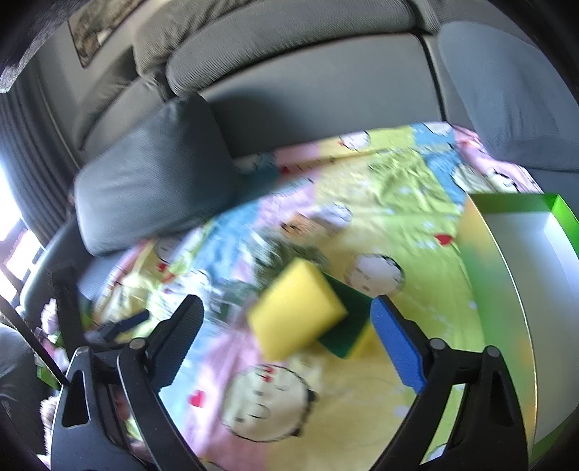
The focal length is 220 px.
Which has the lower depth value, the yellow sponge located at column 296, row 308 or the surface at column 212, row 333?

The yellow sponge located at column 296, row 308 is nearer the lens.

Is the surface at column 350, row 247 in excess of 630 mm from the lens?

no

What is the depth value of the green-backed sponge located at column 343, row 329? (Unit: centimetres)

Depth: 17 cm.

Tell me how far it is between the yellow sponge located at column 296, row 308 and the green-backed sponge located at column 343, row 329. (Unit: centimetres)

I get 4 cm.

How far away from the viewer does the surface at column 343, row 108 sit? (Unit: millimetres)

Looks like 465 mm.

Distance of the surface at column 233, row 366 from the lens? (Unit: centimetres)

21 cm, roughly.

